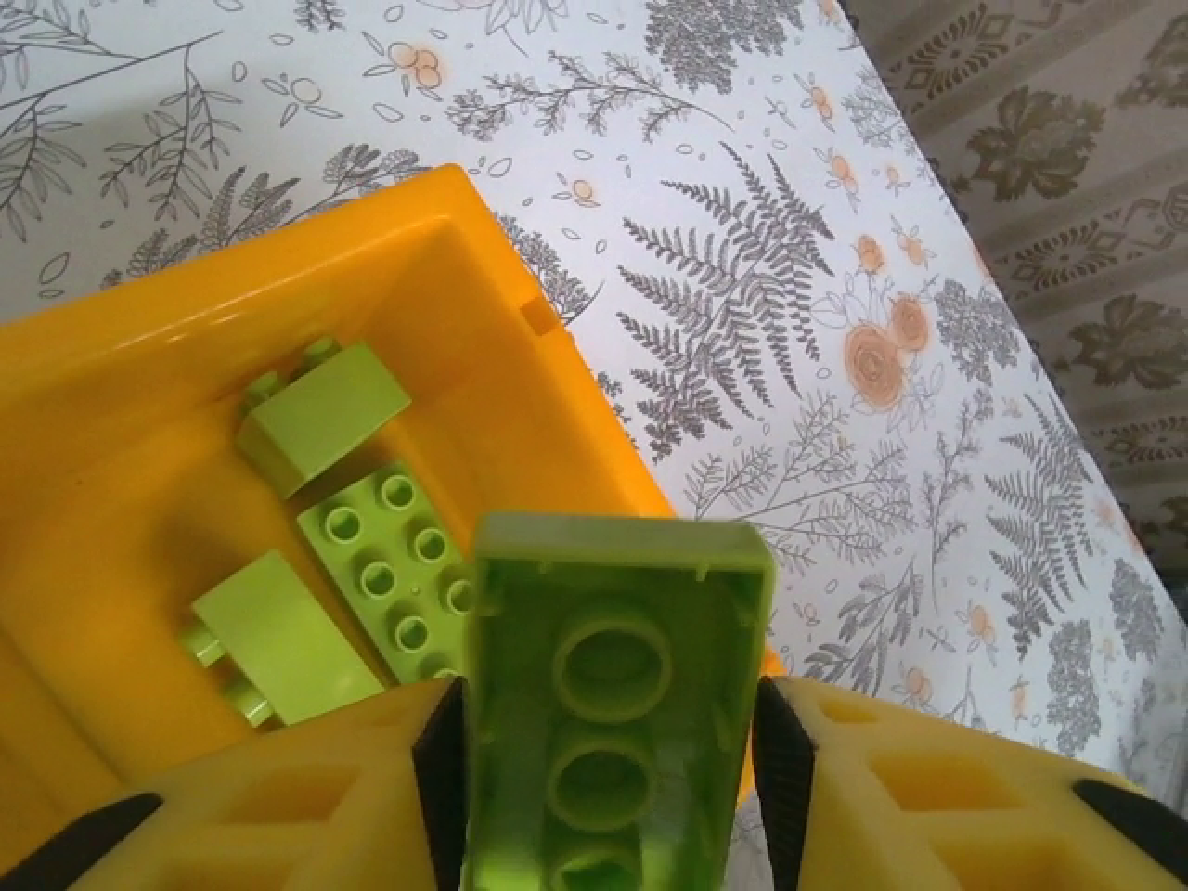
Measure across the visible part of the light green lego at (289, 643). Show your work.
Actual span ≈ 2.7 cm
Endpoints: (226, 693), (326, 616)
Span in the image = √((326 − 226)² + (693 − 616)²) = 126 px
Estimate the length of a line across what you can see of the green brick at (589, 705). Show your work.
Actual span ≈ 3.1 cm
Endpoints: (473, 700), (751, 712)
Span in the image = √((751 − 473)² + (712 − 700)²) = 278 px
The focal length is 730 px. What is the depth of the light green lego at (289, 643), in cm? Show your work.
Depth = focal length × actual span ÷ span in the image = 730 × 2.7 ÷ 126 = 15.6 cm
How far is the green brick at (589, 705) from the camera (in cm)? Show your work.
Depth = focal length × actual span ÷ span in the image = 730 × 3.1 ÷ 278 = 8.1 cm
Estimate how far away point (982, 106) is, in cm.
42.3
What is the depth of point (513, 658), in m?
0.080
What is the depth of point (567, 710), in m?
0.082
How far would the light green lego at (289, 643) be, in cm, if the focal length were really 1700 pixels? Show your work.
Depth = focal length × actual span ÷ span in the image = 1700 × 2.7 ÷ 126 = 36.4 cm
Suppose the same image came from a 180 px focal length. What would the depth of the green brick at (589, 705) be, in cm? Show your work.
Depth = focal length × actual span ÷ span in the image = 180 × 3.1 ÷ 278 = 2.0 cm
